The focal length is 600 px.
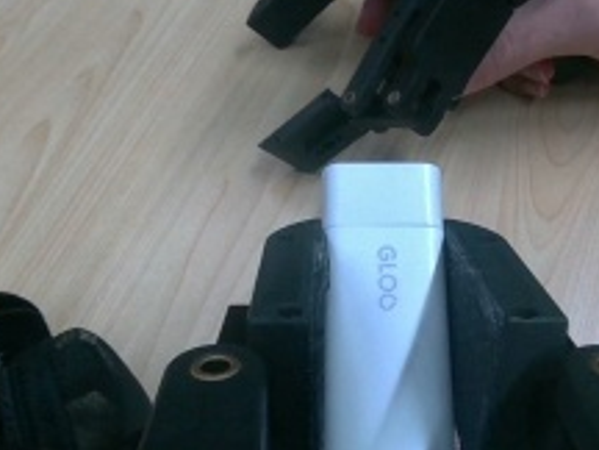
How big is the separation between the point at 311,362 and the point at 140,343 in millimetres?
155

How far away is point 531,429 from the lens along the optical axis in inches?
3.02

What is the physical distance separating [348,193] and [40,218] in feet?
0.626

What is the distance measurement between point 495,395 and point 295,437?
27 millimetres

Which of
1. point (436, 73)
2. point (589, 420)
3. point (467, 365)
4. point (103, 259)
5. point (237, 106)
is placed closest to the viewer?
point (589, 420)

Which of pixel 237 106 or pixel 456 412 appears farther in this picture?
pixel 237 106

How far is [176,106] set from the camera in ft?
0.933

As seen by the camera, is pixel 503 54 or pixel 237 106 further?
pixel 237 106

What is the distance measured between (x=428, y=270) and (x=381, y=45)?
0.460 ft

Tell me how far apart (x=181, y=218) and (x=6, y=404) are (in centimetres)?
11.9

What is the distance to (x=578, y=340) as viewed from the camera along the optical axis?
0.689 feet

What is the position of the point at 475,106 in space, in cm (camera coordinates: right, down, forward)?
(8.1, -5.4, 27.5)

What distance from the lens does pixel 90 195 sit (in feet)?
0.846

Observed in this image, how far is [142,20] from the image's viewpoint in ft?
1.052

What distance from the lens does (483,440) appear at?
0.256 feet

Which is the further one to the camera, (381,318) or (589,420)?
(381,318)

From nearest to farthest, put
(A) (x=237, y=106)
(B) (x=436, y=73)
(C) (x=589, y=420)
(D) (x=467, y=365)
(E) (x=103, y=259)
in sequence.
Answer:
(C) (x=589, y=420) → (D) (x=467, y=365) → (B) (x=436, y=73) → (E) (x=103, y=259) → (A) (x=237, y=106)

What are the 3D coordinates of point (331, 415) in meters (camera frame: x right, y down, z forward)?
(0.005, 0.028, 0.087)

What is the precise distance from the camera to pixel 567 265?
22.7 centimetres

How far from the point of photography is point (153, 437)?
62mm

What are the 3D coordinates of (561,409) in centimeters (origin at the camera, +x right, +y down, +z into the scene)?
(3.1, 2.2, 6.8)

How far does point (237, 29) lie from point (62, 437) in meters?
0.236

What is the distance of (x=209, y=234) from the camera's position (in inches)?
9.59
